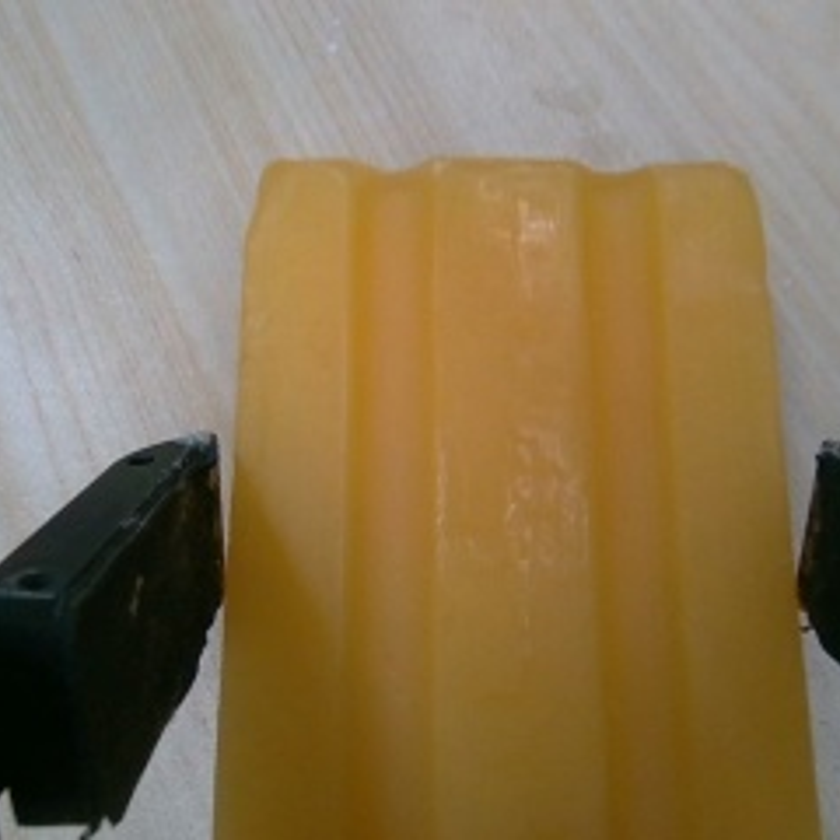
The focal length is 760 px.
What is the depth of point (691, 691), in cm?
7.9
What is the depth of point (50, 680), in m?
0.06
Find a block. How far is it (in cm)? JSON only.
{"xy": [509, 351], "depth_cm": 10.0}
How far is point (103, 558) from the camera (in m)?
0.07
